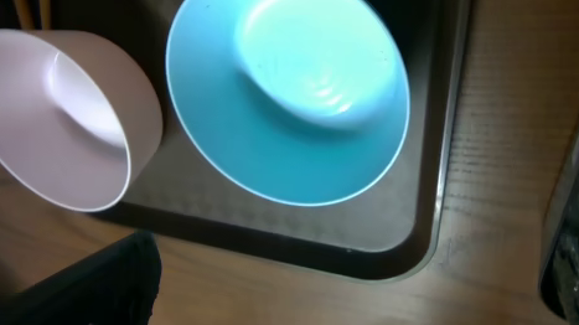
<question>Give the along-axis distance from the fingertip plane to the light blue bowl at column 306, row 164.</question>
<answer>approximately 0.123 m</answer>
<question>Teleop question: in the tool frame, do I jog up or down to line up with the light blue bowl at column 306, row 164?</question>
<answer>down</answer>
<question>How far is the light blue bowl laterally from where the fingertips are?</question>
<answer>0.024 m to the left</answer>
